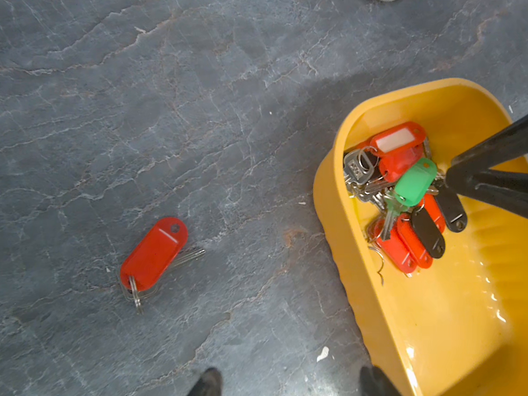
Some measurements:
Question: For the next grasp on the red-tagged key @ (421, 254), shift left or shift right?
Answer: Right.

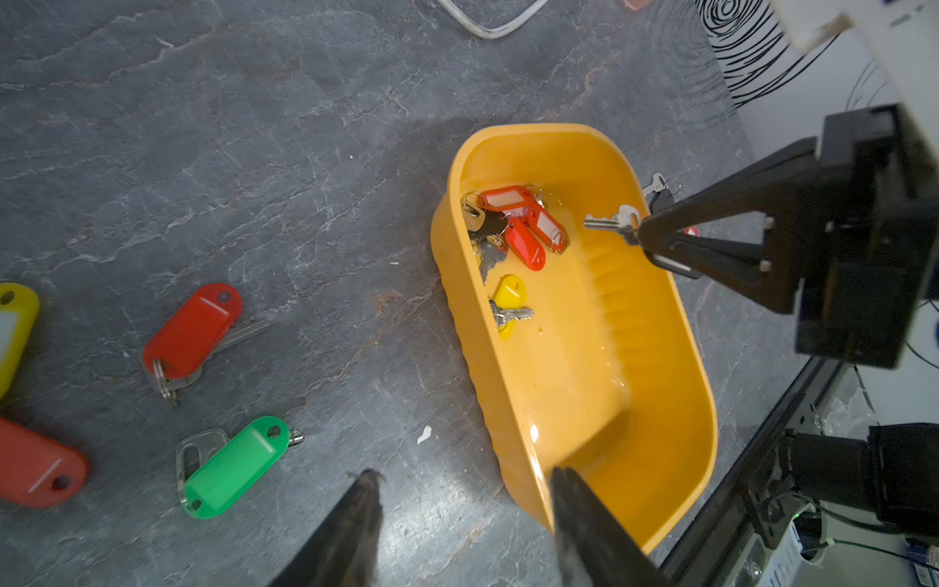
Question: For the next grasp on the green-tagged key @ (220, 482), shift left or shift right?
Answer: Left.

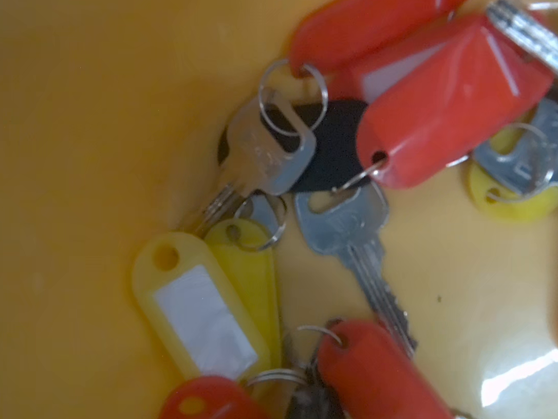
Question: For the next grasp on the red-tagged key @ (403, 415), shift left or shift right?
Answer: Right.

